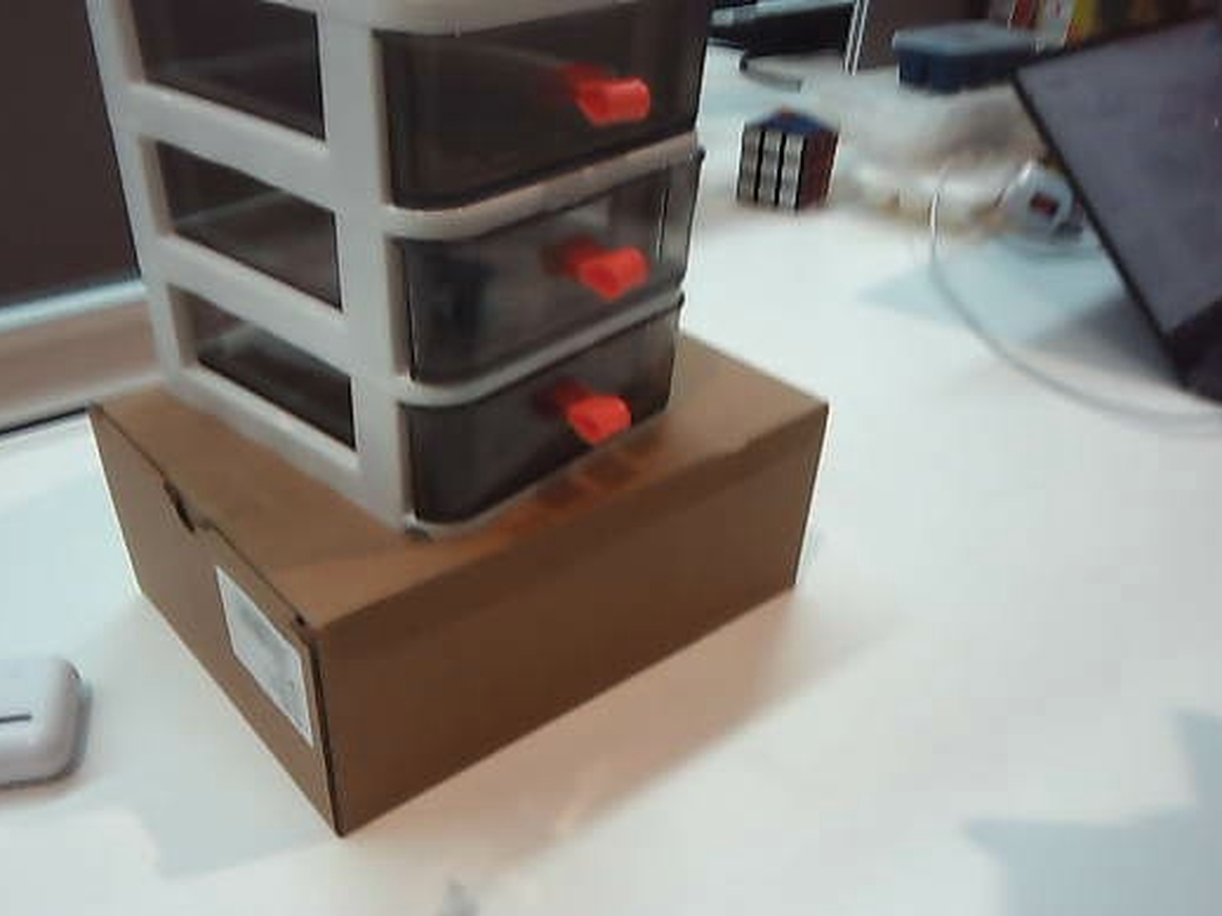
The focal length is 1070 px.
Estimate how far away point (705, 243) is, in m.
0.815
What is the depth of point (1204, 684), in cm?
43.1
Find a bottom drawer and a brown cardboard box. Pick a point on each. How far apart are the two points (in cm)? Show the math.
Bottom drawer: at (474, 453), depth ~ 34.2 cm
Brown cardboard box: at (384, 658), depth ~ 33.8 cm
Difference across the image ~ 7.1 cm
Depth difference = 34.2 - 33.8 = 0.4 cm
Distance = sqrt(difference across the image**2 + depth difference**2) = sqrt(7.1**2 + 0.4**2) = 7.1 cm
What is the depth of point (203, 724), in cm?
40.6
